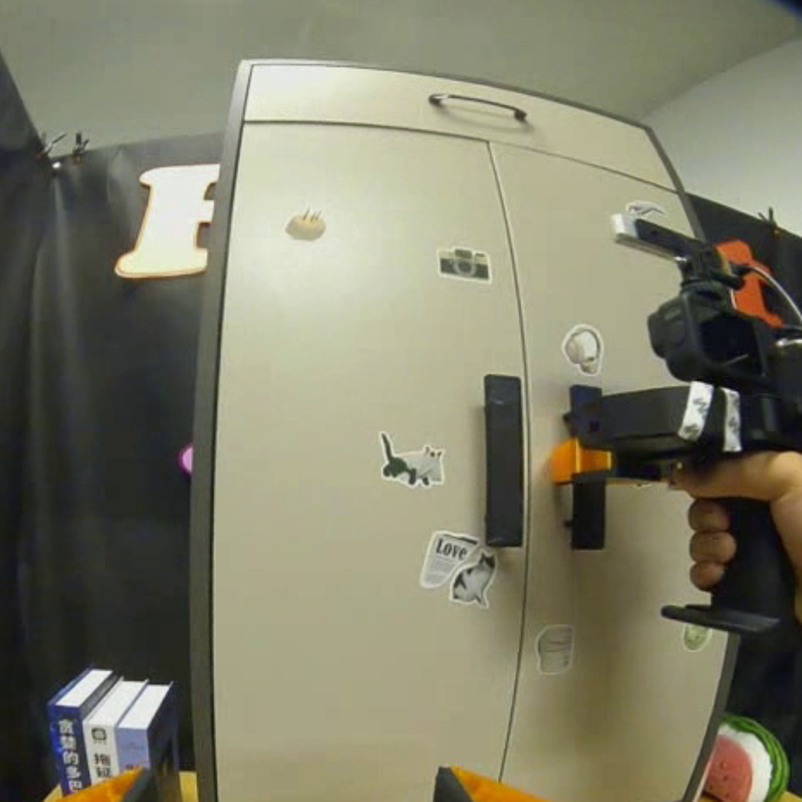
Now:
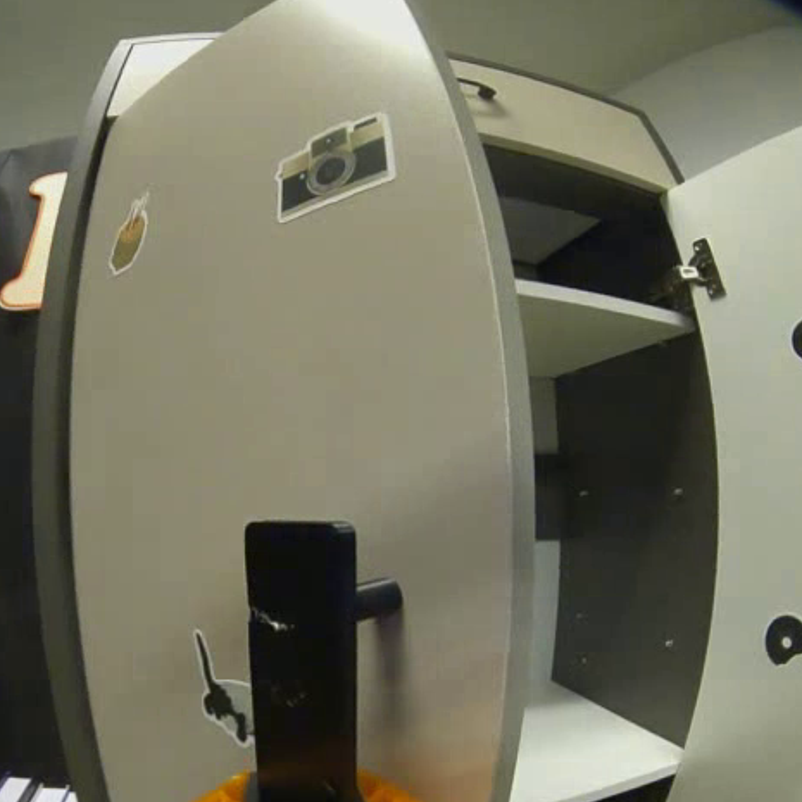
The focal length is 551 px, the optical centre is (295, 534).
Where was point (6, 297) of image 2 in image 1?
[122, 266]
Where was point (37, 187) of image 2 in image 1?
[146, 177]
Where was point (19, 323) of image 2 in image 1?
[135, 289]
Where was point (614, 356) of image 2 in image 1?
hidden
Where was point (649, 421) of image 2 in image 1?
hidden
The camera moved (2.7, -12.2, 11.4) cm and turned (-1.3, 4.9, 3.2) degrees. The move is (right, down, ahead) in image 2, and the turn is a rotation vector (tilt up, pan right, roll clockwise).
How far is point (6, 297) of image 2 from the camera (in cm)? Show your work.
Same point in image 1: (122, 266)
Lens distortion: too large to triangulate
Estimated depth ≈ 65.1 cm
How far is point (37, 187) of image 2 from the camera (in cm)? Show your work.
Same point in image 1: (146, 177)
Lens distortion: too large to triangulate
Estimated depth ≈ 64.3 cm
